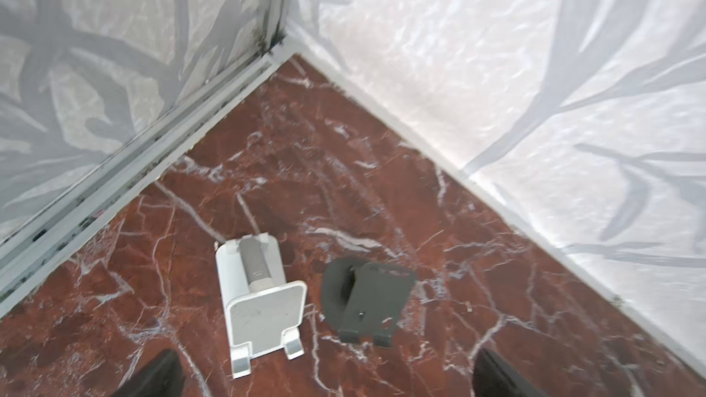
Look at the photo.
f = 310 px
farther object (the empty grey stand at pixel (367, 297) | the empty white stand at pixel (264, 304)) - the empty grey stand
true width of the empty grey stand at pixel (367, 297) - 9cm
